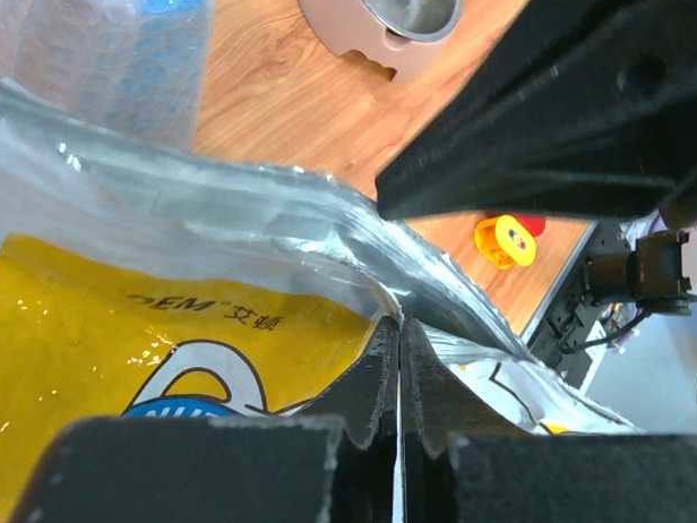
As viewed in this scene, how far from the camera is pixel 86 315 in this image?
0.16m

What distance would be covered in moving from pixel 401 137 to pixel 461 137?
0.36 metres

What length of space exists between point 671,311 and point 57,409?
54.6cm

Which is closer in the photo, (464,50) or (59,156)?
(59,156)

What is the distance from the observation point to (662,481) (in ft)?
0.10

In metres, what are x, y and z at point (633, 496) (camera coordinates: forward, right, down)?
(0.029, 0.018, 0.015)

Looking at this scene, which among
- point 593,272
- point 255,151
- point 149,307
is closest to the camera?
point 149,307

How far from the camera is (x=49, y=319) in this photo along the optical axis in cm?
15.8

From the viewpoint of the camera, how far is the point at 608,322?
60.3 cm

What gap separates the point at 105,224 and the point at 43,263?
0.081 feet

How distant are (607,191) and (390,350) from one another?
0.245 ft

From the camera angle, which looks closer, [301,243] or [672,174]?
[672,174]

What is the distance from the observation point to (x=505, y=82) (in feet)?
0.36

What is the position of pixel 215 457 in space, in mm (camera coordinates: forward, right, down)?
(34, -9, 13)

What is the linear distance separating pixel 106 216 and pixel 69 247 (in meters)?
0.02

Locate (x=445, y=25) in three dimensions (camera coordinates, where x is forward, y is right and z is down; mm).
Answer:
(448, 90, -219)

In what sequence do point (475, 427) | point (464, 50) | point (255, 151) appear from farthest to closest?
point (464, 50) > point (255, 151) > point (475, 427)

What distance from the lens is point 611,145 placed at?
0.12 m

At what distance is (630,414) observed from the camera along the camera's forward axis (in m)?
0.61

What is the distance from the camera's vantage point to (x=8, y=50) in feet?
0.62

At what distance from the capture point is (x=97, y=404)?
156 millimetres

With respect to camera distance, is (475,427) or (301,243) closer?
(475,427)
